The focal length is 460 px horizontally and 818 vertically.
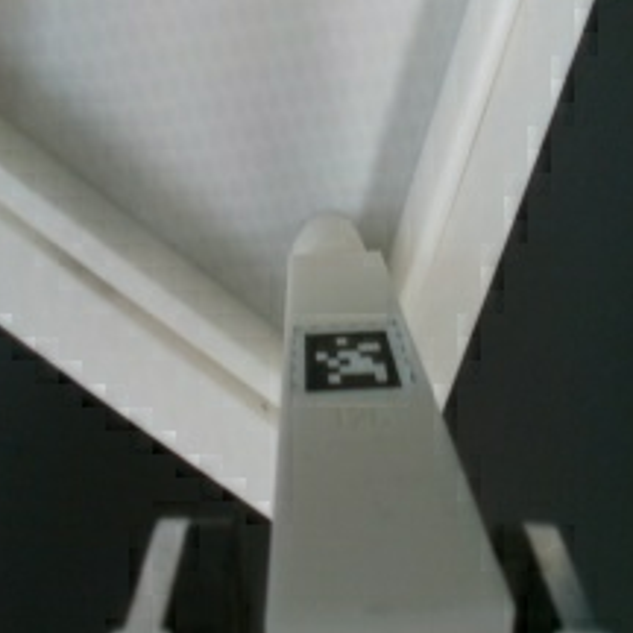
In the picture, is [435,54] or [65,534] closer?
[435,54]

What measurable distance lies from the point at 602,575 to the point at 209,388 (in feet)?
0.645

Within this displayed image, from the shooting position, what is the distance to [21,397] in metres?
0.192

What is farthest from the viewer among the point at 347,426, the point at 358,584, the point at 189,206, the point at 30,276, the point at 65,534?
the point at 65,534

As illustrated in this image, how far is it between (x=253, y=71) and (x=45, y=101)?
75 millimetres

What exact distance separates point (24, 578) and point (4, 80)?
0.401 ft

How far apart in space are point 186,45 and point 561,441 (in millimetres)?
185

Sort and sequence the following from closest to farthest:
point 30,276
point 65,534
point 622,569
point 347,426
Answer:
point 347,426 → point 30,276 → point 65,534 → point 622,569

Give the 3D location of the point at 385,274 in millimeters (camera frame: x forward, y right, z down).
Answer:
(120, 18, -6)

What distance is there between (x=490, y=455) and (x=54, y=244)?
181mm

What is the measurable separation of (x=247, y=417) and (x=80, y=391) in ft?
0.254

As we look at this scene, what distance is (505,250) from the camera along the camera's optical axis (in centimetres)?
19.1

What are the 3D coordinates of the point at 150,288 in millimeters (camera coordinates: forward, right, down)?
(156, -55, -5)

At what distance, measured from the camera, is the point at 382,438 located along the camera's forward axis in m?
0.081

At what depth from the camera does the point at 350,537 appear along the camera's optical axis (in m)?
0.065

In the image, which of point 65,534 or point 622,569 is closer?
point 65,534

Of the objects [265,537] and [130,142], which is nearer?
[130,142]

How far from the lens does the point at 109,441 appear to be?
0.650 ft

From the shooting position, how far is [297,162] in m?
0.175

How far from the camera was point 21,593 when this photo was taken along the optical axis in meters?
0.209

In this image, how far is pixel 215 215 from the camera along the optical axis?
0.177 meters

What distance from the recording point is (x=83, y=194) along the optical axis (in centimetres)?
16.7

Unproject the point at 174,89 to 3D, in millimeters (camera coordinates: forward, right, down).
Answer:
(168, -52, -46)
